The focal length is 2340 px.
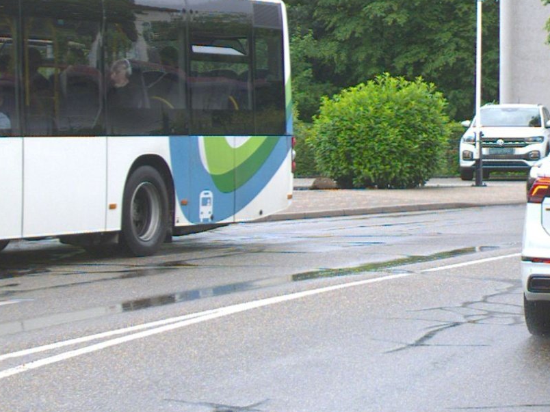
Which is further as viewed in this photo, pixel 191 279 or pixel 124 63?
pixel 124 63

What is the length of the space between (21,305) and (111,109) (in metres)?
6.46

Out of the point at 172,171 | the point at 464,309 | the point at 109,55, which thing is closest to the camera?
the point at 464,309

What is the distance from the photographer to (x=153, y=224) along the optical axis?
76.5ft

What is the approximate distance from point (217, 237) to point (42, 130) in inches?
228

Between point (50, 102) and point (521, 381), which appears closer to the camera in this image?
point (521, 381)

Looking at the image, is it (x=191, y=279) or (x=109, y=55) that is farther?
(x=109, y=55)

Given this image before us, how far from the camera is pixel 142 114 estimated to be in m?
23.3

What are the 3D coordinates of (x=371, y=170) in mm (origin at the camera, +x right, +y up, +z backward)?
(1612, 587, -39037)

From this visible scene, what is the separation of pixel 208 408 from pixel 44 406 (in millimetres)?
839

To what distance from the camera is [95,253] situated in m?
24.6

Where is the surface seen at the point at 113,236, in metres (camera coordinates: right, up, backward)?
(-1.61, -0.30, -23.33)

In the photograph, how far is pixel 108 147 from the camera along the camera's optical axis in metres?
22.5

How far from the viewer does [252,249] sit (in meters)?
25.3

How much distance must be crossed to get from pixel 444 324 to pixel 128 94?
7629mm

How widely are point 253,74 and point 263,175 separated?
1742mm

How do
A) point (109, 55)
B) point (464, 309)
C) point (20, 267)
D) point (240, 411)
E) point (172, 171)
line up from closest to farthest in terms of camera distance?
point (240, 411)
point (464, 309)
point (20, 267)
point (172, 171)
point (109, 55)

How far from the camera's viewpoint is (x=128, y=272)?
21096mm

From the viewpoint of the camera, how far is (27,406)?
39.0 ft

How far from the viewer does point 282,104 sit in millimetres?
25813

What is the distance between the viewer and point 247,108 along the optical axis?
25.4 m

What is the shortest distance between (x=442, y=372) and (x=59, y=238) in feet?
31.9

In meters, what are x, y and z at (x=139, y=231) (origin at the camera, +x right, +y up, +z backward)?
(-1.34, -0.24, -23.09)
